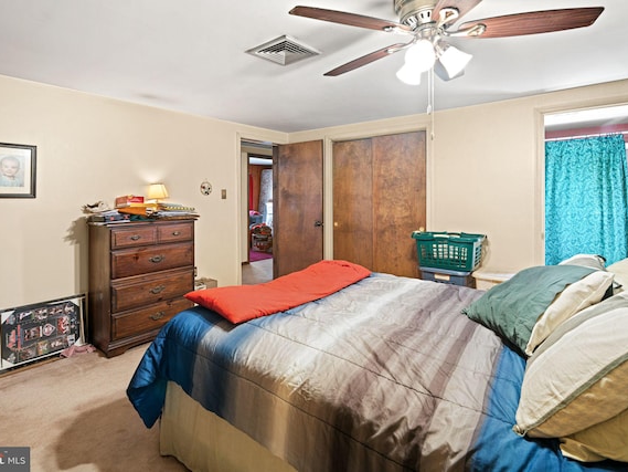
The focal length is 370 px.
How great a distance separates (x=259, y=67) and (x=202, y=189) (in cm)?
189

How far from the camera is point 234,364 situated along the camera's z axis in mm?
1460

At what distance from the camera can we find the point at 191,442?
1728mm

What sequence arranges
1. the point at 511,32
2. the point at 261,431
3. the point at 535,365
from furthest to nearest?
the point at 511,32
the point at 261,431
the point at 535,365

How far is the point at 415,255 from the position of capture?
430 cm

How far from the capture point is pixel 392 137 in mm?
4402

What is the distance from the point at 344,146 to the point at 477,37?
3.14 m

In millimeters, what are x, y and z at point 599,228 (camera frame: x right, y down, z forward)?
(3290, -89, 4286)

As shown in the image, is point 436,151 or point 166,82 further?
point 436,151

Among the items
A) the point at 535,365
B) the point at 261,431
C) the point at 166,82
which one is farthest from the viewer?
the point at 166,82

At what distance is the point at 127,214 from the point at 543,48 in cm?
338

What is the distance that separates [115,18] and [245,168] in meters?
5.32

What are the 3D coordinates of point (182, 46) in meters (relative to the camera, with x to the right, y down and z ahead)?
(-0.82, -1.18, 2.27)

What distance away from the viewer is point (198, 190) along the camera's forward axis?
13.6 feet

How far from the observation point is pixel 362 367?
4.24 ft

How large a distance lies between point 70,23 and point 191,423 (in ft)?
7.15

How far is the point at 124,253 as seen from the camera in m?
3.04

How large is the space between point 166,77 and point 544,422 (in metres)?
3.07

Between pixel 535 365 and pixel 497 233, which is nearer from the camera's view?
pixel 535 365

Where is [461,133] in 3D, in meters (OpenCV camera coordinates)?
(1.55, -1.08, 3.87)

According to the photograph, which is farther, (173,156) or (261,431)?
(173,156)

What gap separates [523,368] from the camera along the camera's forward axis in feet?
4.25

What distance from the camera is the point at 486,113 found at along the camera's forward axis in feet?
12.2
